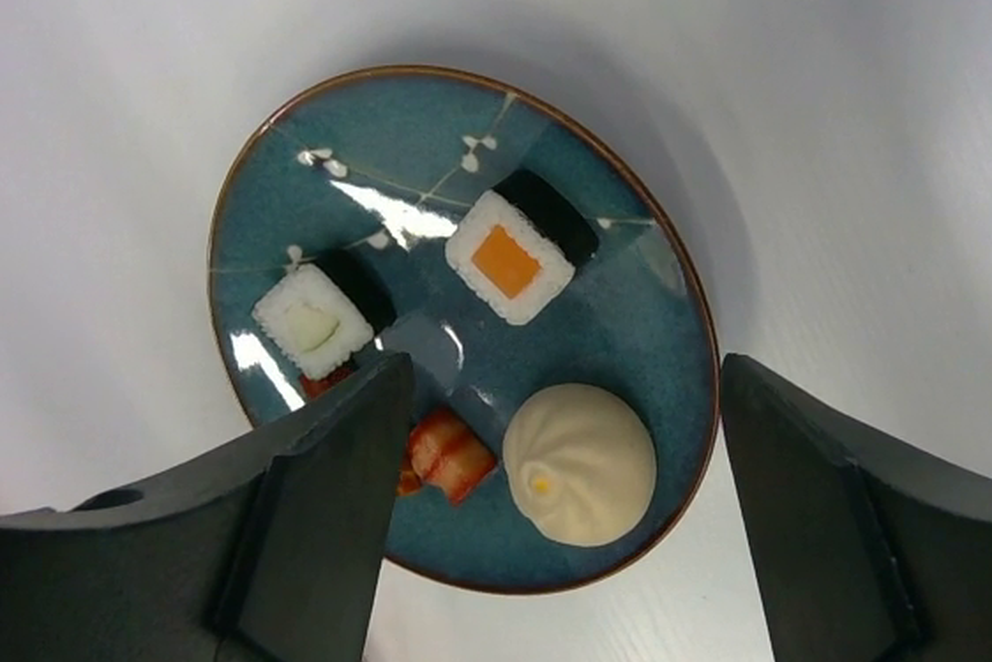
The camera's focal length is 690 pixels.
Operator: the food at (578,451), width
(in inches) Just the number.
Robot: 2.1
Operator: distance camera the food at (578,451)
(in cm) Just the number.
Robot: 23.3
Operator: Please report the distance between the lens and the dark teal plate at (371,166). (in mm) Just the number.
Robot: 259
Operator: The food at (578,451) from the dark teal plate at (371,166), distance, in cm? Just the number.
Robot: 12.9
